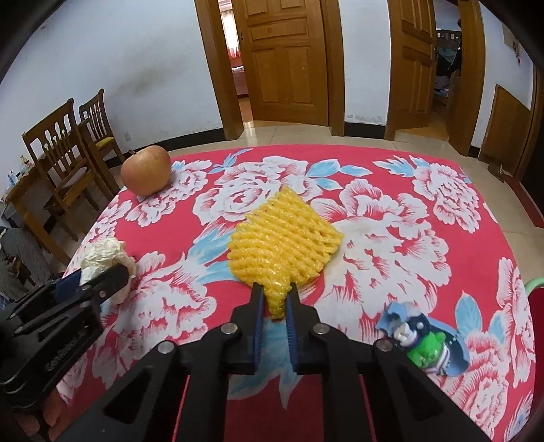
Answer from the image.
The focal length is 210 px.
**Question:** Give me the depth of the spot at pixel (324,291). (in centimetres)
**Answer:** Close to 13.2 centimetres.

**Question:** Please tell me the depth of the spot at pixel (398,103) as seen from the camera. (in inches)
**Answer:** It's 47.5 inches away.

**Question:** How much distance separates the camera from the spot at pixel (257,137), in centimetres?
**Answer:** It's 160.9 centimetres away.

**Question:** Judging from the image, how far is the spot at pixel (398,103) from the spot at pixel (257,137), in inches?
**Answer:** Roughly 48.8 inches.

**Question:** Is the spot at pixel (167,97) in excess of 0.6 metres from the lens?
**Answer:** Yes.

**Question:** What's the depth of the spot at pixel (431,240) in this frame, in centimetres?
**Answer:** Approximately 14.5 centimetres.

